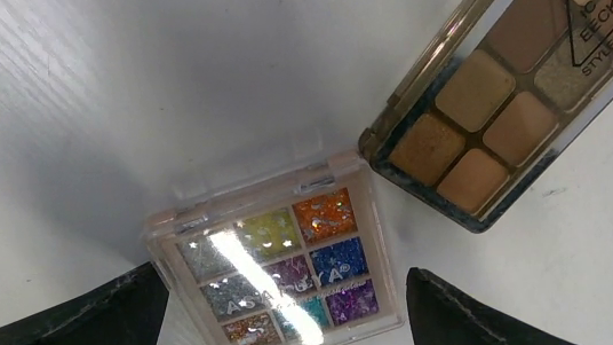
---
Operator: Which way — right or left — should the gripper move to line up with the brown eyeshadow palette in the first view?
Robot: right
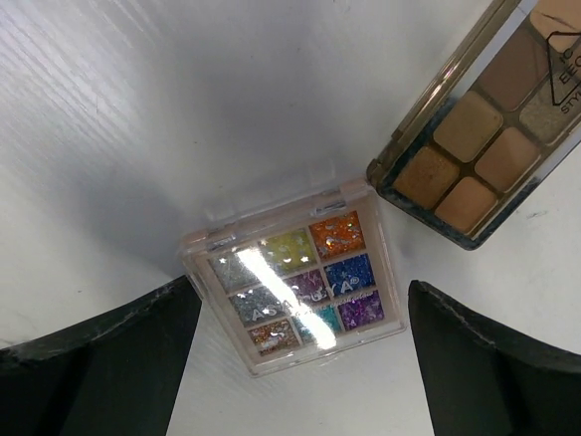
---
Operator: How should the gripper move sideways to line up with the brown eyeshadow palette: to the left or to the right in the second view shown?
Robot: right
